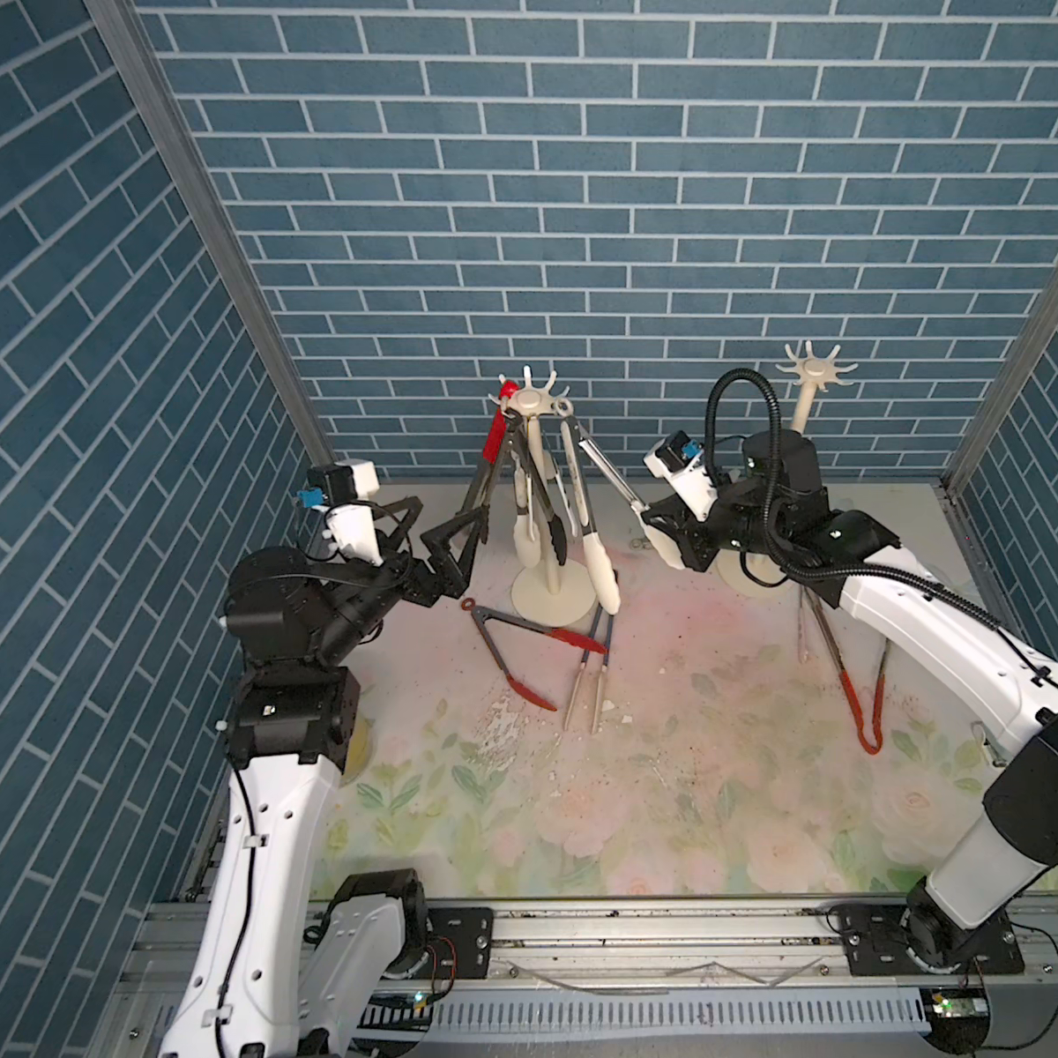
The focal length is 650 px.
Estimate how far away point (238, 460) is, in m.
0.963
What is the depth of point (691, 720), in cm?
93.3
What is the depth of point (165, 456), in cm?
80.5
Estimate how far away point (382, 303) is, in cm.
99.0
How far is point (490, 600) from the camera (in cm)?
106.0
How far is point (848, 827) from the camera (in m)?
0.841
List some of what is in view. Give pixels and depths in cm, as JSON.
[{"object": "red tip grey tongs", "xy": [578, 640], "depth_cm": 100.2}]
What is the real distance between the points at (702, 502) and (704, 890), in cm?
47.8
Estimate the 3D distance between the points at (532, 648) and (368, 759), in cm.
27.2
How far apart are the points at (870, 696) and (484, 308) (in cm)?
82.4
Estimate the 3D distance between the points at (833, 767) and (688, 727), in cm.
20.3
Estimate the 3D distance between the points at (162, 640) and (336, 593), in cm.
40.5
